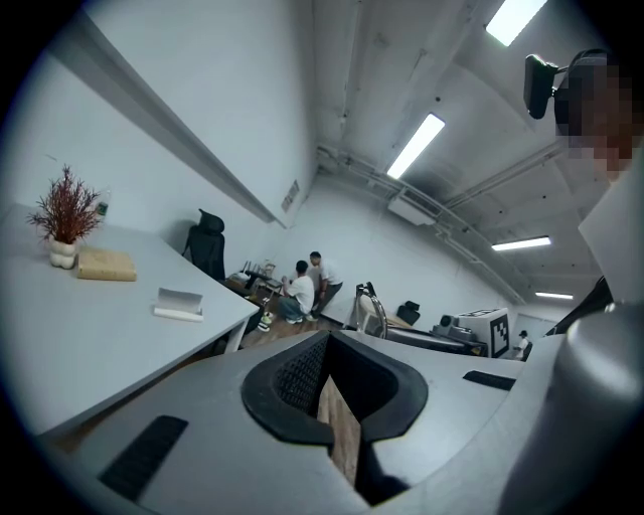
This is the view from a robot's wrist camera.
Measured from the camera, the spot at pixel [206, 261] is 1.08 m away.
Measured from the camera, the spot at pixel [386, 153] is 2.13 m away.
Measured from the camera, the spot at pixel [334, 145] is 2.38 m away.
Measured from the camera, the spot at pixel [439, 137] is 1.49 m away.
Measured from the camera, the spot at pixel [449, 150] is 1.59 m away.
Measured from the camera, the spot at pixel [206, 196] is 1.13 m away.
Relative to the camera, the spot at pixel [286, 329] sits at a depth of 2.08 m.
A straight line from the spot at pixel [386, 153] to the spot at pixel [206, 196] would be 2.59 m long.
